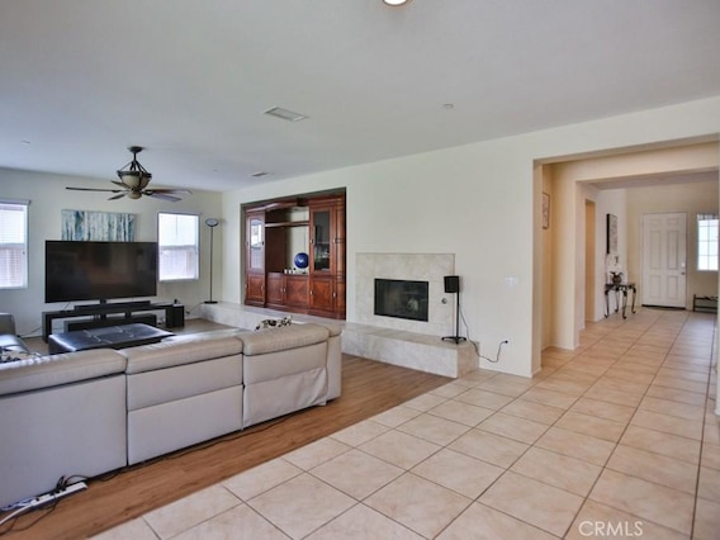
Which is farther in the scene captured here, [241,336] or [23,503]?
[241,336]

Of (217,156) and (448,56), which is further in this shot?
(217,156)

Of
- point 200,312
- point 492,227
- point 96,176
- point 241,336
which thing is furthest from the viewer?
point 200,312

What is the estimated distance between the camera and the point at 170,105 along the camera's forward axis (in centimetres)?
377

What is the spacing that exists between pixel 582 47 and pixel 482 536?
2971 millimetres

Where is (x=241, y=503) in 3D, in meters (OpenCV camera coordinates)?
(-0.67, 1.33, 2.36)

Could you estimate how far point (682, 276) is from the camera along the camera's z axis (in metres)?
10.3

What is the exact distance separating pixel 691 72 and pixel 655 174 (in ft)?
8.73

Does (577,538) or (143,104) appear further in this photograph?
(143,104)

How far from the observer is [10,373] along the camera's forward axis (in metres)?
2.26

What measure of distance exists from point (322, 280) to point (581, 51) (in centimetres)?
527

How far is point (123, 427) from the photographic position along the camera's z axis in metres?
2.68

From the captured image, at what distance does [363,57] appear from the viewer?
2.88m

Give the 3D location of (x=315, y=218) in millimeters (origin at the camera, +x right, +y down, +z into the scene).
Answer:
(-819, -924, 7569)

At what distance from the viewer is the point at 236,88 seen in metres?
3.39

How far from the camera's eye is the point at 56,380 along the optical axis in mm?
2400

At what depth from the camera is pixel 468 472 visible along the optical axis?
2772 mm

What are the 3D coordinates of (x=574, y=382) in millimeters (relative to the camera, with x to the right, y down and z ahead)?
(2356, 1235, 4724)

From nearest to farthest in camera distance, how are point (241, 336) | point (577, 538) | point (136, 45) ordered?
point (577, 538)
point (136, 45)
point (241, 336)

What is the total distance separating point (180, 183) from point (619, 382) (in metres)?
7.73

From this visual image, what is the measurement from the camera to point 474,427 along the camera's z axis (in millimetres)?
3470

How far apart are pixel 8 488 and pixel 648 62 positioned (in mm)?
4819

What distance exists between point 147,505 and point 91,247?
19.1ft
